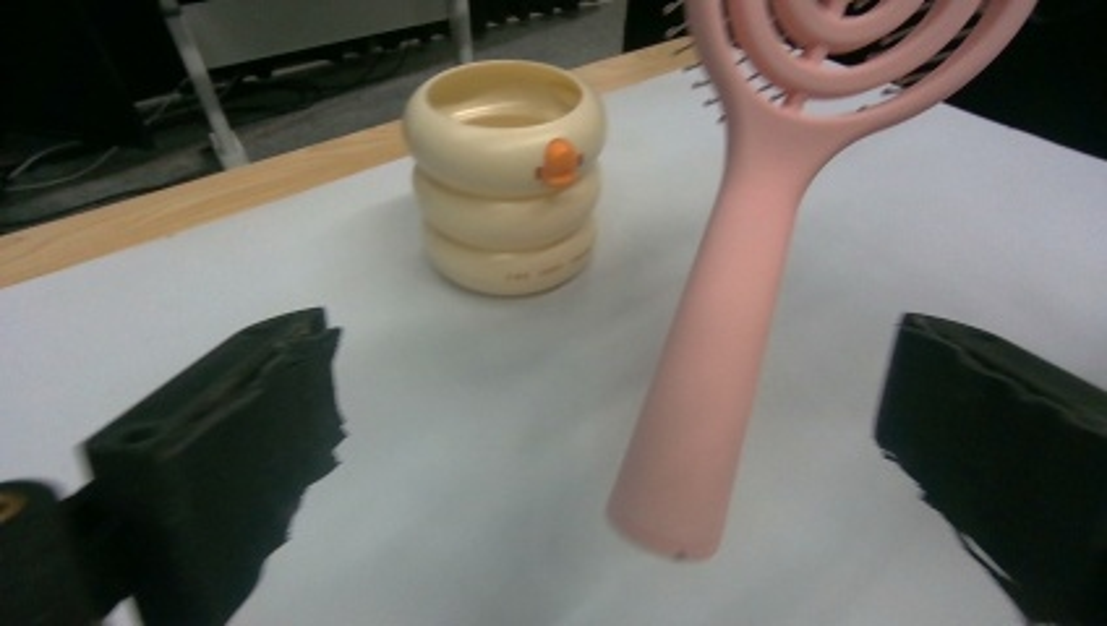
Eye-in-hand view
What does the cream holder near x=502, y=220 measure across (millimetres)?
About 96 mm, judging by the image.
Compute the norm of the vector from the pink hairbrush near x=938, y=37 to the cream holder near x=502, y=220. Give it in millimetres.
Close to 193 mm.
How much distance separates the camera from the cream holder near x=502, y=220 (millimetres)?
I'd estimate 279 mm.
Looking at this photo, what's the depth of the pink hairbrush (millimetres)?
It's about 117 mm away.
